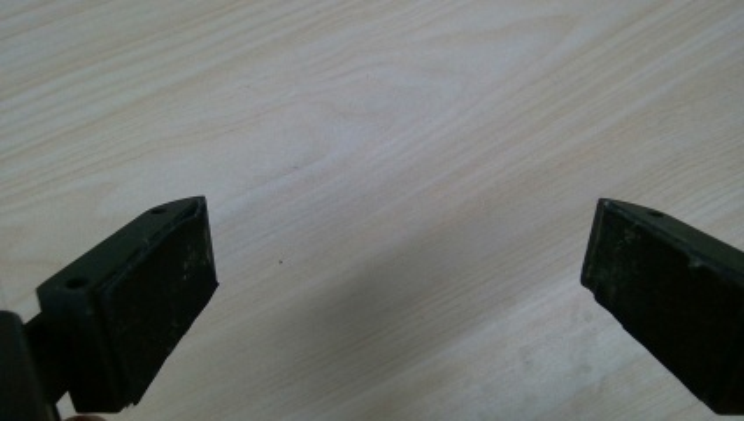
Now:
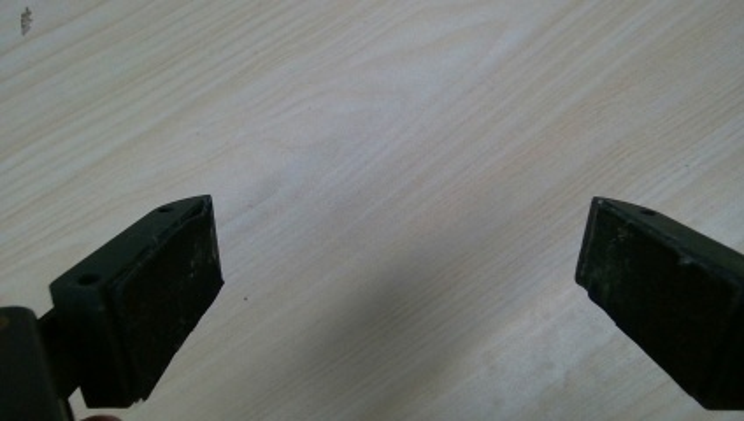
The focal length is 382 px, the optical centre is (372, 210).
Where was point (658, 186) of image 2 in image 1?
[713, 204]
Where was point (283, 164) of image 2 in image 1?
[335, 129]
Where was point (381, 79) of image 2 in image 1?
[444, 58]
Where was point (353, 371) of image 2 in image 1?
[386, 349]
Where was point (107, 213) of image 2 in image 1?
[144, 154]
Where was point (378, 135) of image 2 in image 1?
[435, 114]
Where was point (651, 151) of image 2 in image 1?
[710, 168]
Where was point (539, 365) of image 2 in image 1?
[576, 366]
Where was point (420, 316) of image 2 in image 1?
[460, 302]
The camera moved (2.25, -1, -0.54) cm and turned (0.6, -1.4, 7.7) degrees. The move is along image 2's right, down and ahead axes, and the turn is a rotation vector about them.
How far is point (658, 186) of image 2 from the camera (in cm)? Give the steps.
In image 1: (713, 204)
Lens distortion: small
Corrected for the turn = (713, 204) rotated by (-0.6, 1.4, -7.7) degrees = (726, 161)
Shift in x = 726 - 658 = 68 px
Pixels from centre = 726 - 372 = 354 px
Depth = (focal length * move right - pixels from centre * move ahead) / shift = (382 * 2.25 - 354 * (-0.54)) / 68 = (859.5 - (-191.16)) / 68 = 1050.66 / 68 = 15.5 cm
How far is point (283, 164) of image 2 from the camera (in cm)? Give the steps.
In image 1: (335, 129)
Lens distortion: small
Corrected for the turn = (335, 129) rotated by (-0.6, 1.4, -7.7) degrees = (334, 138)
Shift in x = 334 - 283 = 51 px
Pixels from centre = 334 - 372 = -38 px
Depth = (focal length * move right - pixels from centre * move ahead) / shift = (382 * 2.25 - (-38) * (-0.54)) / 51 = (859.5 - 20.52) / 51 = 838.98 / 51 = 16.5 cm
